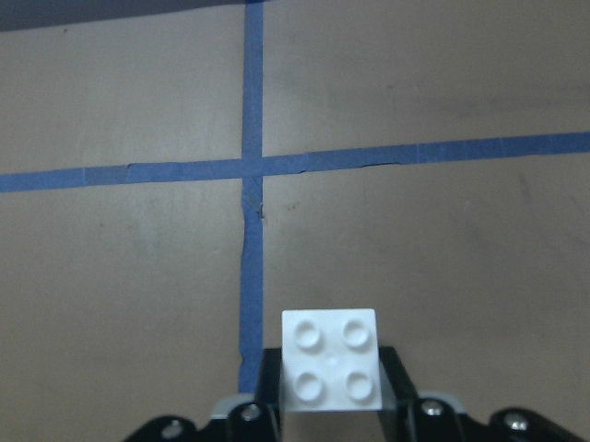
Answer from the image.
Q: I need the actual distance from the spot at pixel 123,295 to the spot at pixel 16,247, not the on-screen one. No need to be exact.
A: Around 6 centimeters.
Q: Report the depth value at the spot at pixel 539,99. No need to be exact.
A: The depth is 20 centimeters.
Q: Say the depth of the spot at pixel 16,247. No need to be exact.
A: Maybe 20 centimeters.
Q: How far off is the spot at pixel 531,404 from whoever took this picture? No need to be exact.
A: I'd estimate 16 centimeters.
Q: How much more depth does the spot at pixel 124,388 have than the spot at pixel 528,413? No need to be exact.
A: Around 7 centimeters, I think.
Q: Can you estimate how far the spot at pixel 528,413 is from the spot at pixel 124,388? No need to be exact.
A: I'd say 15 centimeters.
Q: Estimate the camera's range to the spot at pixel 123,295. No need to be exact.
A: 19 centimeters.
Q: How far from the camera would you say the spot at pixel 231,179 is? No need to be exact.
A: The depth is 20 centimeters.
